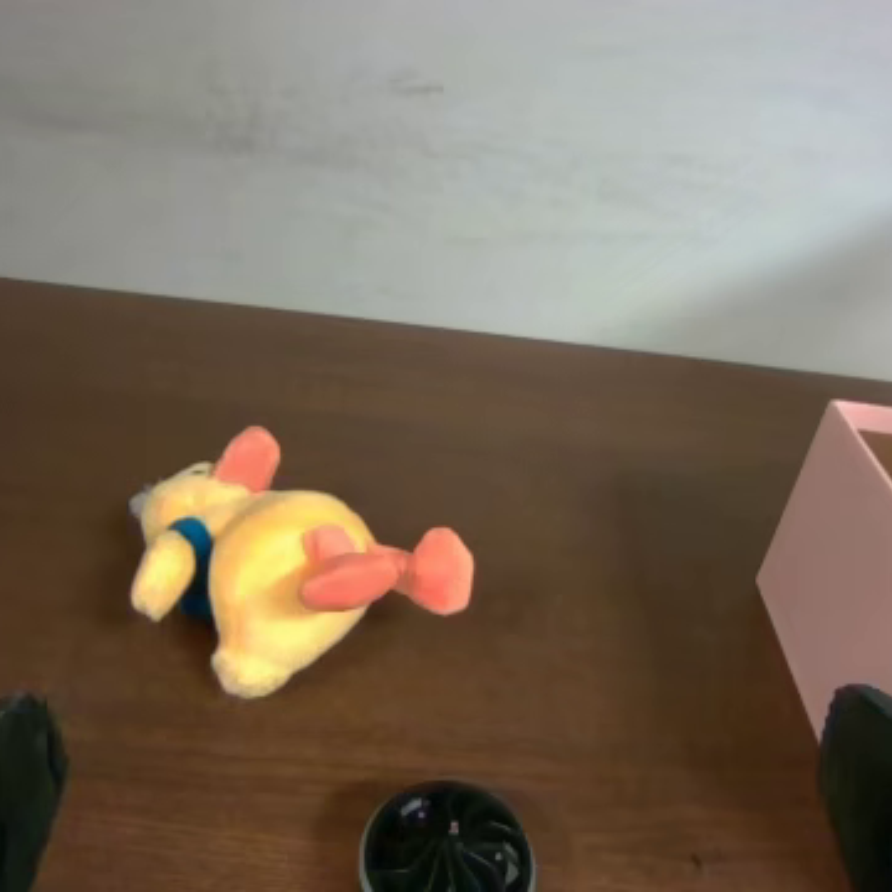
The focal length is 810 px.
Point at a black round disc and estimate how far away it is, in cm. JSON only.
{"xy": [447, 843], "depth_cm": 23.9}
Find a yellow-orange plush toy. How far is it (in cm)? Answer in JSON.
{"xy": [271, 561], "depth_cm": 29.5}
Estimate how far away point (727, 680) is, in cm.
34.0
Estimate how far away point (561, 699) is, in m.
0.321
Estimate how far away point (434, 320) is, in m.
0.623
